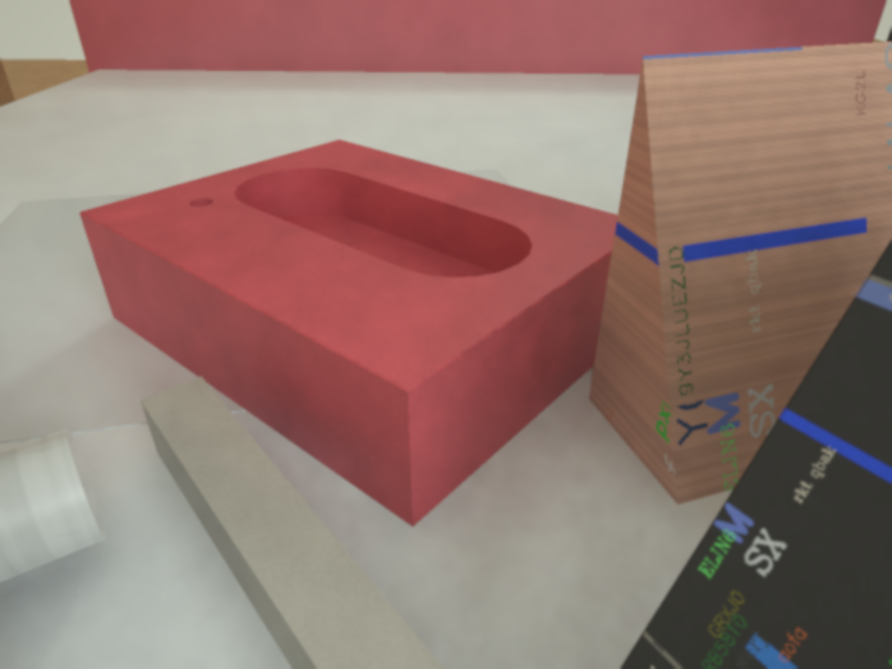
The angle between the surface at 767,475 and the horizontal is 59 deg.
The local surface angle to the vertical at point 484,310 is 90 deg.
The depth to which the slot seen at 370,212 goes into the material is 22 mm.
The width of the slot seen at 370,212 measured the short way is 52 mm.
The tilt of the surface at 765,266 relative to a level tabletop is 65 deg.
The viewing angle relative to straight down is 57 deg.
